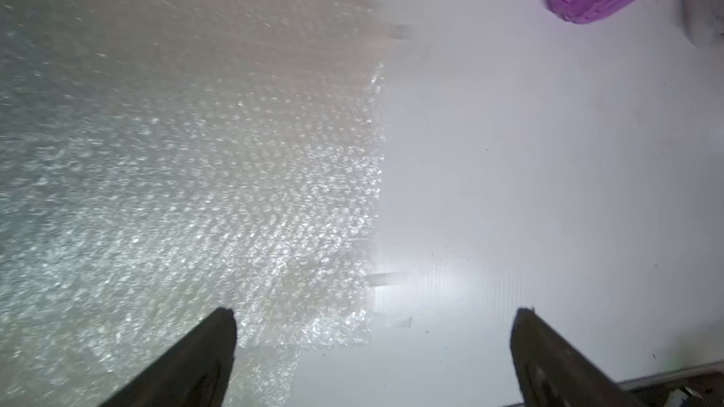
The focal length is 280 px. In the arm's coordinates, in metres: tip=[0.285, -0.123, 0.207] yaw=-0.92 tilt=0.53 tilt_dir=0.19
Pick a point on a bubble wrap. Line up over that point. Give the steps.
Bubble wrap: pixel (178, 136)
Spot straight below the gripper: (326, 218)
Offset right in the picture ≈ -0.123 m
Offset up in the picture ≈ 0.073 m
Picture right, in the arm's axes = (cos(yaw), sin(yaw)) = (cos(-0.92), sin(-0.92)) = (0.606, -0.796)
Picture up, in the arm's axes = (-sin(yaw), cos(yaw)) = (0.796, 0.606)
Move = offset right * picture right + offset up * picture up = -0.123 * (0.606, -0.796) + 0.073 * (0.796, 0.606) = (-0.016, 0.142) m
Goal = tip + move = (0.285, -0.123) + (-0.016, 0.142) = (0.269, 0.019) m
Distance to move = sqrt((-0.016)^2 + 0.142^2) = 0.143 m
Lined up to begin with (within 0.02 m)? 0.143 >= 0.02, so no
